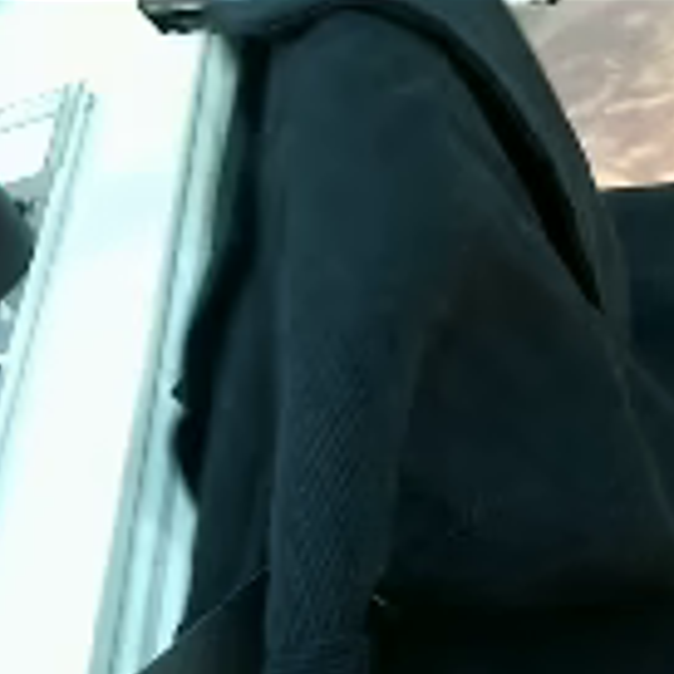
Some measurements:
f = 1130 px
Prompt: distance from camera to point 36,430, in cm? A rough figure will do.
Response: About 64 cm.

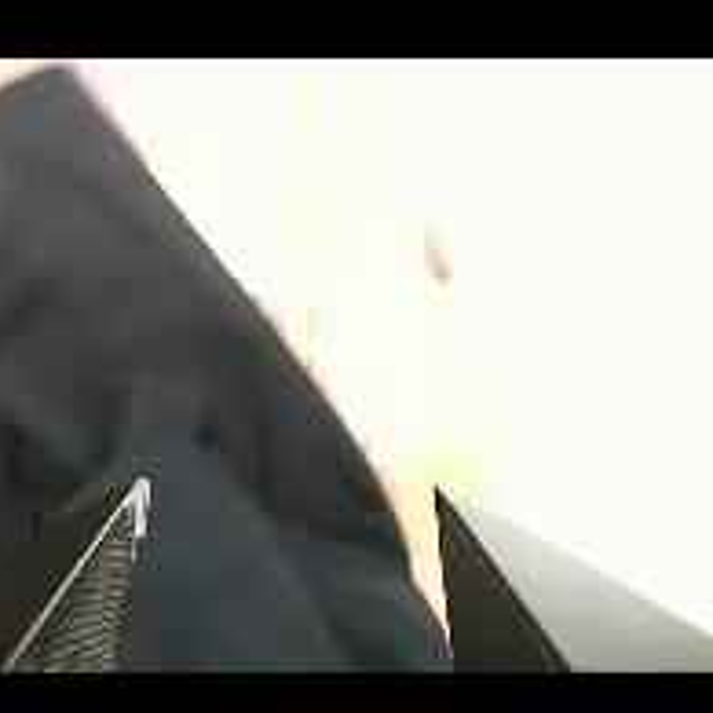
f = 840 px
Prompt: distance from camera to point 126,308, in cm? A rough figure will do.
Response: About 36 cm.

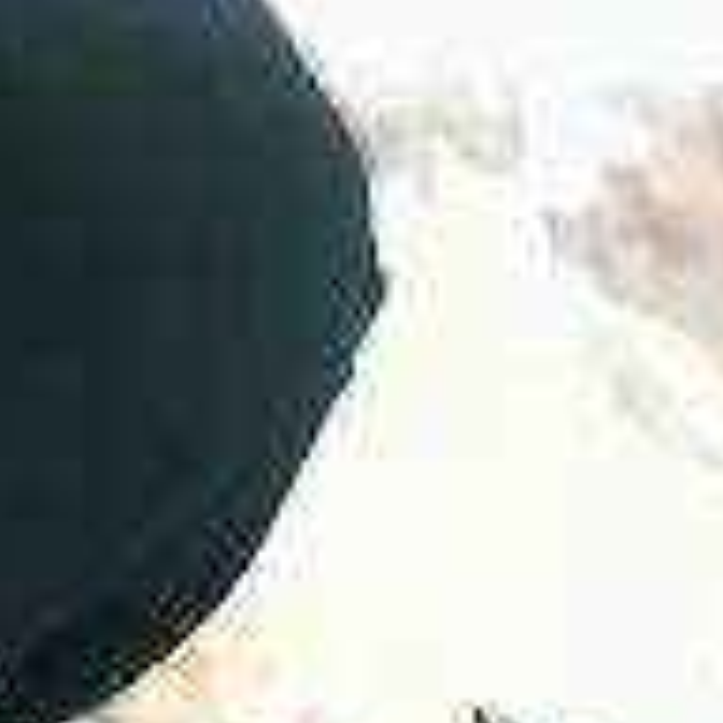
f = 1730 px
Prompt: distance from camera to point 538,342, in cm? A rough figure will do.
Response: About 42 cm.

